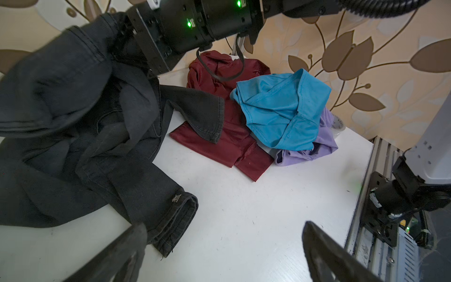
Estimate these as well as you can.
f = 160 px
1. What's the spacing between the jaw tips and the maroon shirt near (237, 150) (metres)? No need to be exact.
0.32 metres
2. Distance from the jaw tips to the teal garment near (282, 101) along the approach axis (metres)? No need to be exact.
0.37 metres
3. What direction, left or right, puts the gripper in line with the teal garment?
right
